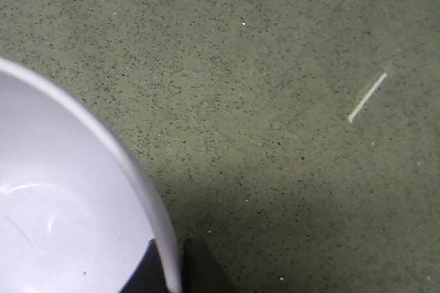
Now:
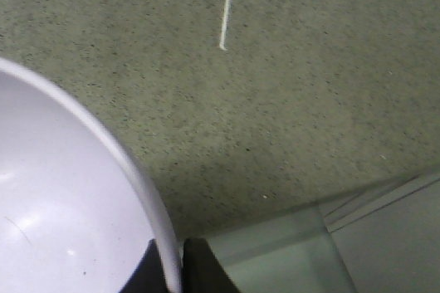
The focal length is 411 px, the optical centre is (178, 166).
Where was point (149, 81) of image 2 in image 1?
[355, 202]
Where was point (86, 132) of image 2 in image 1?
moved
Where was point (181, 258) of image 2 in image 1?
on the gripper
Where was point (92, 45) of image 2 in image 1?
[297, 145]
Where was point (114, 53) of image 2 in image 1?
[320, 160]
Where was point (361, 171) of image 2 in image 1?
out of view
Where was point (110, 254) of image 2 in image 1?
moved
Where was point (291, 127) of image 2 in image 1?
out of view
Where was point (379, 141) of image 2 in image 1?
out of view
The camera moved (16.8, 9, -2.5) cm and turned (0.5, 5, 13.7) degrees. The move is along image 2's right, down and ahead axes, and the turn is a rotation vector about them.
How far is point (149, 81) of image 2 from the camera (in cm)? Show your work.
In image 1: (355, 202)
Lens distortion: small
Corrected for the turn = (355, 202) rotated by (-0.5, -5, -13.7) degrees = (318, 167)
Shift in x = 318 - 149 = 169 px
Pixels from centre = 318 - 178 = 140 px
Depth = (focal length × move right - pixels from centre × move ahead) / shift = (411 × 16.8 - 140 × (-2.5)) / 169 = (6904.8 - (-350)) / 169 = 7254.8 / 169 = 42.9 cm
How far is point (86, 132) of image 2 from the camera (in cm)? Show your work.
In image 1: it moved, so can't triangulate
Estimated depth ≈ 14.0 cm
